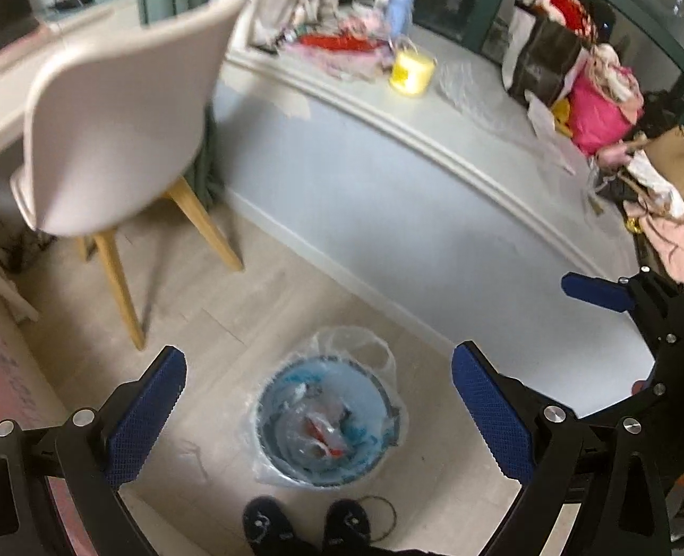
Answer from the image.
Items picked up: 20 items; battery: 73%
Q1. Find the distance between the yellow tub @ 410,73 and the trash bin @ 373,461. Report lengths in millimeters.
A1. 709 millimetres.

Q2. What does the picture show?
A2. A robot's or hand-held gripper's jaws frame a lined bin on a pale wood-look floor, with a light-coloured chair nearby and a ledge cluttered with bags, cloth and a yellow tub.

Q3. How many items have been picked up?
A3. 20 items

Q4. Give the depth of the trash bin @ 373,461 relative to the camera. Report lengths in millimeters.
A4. 498 millimetres.

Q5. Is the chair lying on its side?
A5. No, the chair is standing upright.

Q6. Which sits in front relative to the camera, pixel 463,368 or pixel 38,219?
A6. Pixel 463,368.

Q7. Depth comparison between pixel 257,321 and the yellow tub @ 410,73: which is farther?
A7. Pixel 257,321.

